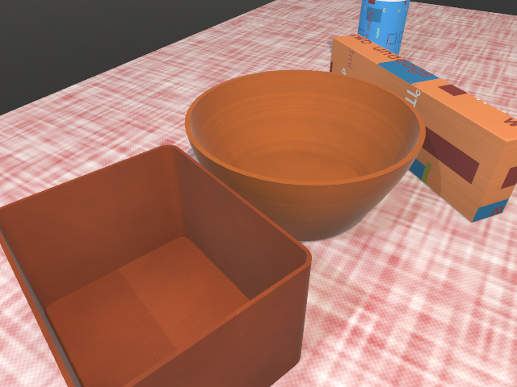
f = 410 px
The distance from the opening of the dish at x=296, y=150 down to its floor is 0.054 m.
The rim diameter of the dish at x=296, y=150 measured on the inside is 0.133 m.
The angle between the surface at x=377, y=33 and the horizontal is 90°.
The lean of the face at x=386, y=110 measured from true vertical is 16°.
